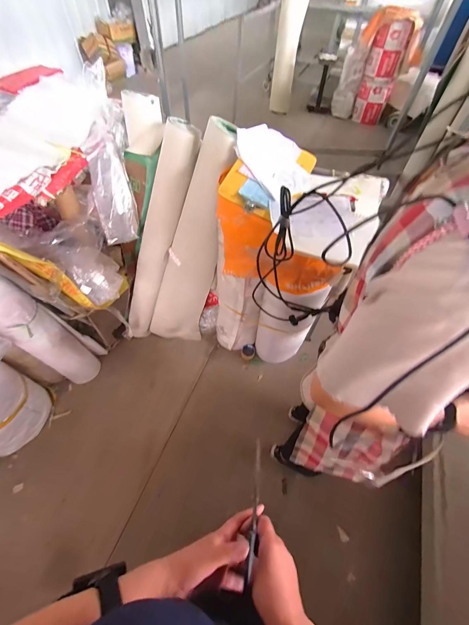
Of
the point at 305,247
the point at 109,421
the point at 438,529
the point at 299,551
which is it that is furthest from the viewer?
the point at 109,421

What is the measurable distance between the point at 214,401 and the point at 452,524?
42.59 inches

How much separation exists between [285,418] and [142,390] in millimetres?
824

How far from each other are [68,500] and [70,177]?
150.2 centimetres

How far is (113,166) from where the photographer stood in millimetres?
1094

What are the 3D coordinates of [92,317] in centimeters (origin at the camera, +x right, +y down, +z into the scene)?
(-74.9, 2.7, 142.7)

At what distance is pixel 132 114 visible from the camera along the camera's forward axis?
100.0 cm

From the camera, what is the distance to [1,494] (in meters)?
1.28

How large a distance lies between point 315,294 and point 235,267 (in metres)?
0.33

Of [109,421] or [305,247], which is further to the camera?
[109,421]

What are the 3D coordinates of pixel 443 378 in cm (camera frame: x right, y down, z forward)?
(23.3, 7.4, 30.2)

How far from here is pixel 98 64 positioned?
3.325 ft

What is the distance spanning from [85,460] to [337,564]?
1.29 m

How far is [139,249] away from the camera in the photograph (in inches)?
51.30

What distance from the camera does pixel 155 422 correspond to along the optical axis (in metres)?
1.55

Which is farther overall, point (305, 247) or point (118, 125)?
point (118, 125)

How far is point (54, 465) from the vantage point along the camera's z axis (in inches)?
54.04

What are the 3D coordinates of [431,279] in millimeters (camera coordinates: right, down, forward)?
(202, -34, 277)

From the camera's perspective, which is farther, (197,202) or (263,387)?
(263,387)

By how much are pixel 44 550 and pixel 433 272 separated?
186.0cm

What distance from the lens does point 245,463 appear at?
4.300ft

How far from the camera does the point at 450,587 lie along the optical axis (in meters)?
0.92

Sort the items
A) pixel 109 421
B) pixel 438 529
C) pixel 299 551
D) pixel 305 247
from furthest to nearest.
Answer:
pixel 109 421 > pixel 299 551 > pixel 438 529 > pixel 305 247
